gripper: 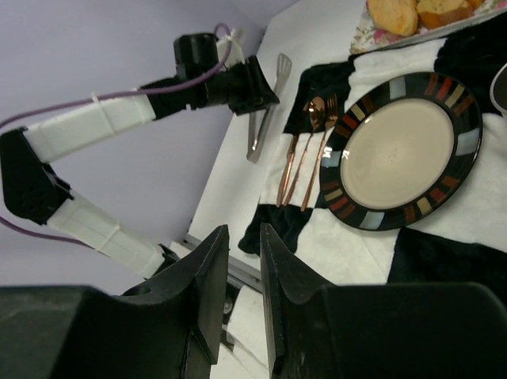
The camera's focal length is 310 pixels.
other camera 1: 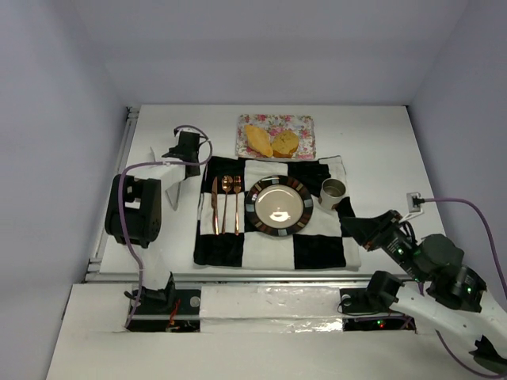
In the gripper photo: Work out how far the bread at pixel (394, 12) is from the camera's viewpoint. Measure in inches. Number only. 18.5
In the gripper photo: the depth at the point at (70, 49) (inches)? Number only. 28.5
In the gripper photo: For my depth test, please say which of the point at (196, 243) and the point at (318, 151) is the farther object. point at (196, 243)
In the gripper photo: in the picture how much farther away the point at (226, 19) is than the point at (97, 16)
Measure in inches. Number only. 7.3
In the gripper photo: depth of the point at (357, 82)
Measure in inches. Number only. 20.4
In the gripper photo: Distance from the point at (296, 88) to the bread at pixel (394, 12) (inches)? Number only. 9.8
